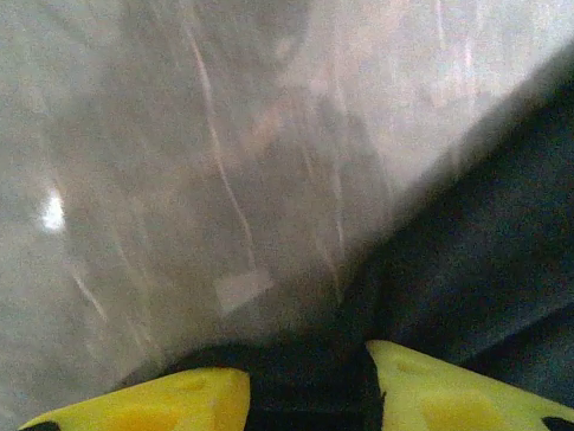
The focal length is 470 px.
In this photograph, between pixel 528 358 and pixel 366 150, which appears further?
pixel 528 358

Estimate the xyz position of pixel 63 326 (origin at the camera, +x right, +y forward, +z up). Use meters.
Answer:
(-0.039, 0.081, -0.019)

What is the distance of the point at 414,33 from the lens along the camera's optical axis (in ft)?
0.215

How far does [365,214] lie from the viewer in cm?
7.9

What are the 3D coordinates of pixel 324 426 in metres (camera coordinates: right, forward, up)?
(0.009, 0.109, -0.048)

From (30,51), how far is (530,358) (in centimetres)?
12.4

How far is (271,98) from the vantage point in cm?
6.7

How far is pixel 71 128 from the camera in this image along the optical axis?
0.065 metres

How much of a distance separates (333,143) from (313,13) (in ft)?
0.064

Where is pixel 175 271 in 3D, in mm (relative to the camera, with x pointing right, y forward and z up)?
(-19, 79, -9)

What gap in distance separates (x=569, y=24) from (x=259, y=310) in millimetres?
69

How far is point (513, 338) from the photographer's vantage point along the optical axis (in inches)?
4.39

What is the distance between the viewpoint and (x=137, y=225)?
0.243ft

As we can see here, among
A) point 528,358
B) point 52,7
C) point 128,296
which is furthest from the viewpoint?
point 528,358

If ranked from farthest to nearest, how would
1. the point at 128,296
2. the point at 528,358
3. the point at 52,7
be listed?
the point at 528,358
the point at 128,296
the point at 52,7

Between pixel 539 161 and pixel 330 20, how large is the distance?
2.06 inches

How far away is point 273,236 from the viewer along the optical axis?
7.9 cm

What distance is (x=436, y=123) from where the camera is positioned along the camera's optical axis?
7.3 cm

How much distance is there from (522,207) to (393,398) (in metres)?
0.049

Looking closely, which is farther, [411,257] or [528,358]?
[528,358]

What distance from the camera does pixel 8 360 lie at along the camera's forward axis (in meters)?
0.083

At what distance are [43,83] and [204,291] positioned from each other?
42 mm

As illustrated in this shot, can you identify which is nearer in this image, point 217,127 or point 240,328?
point 217,127
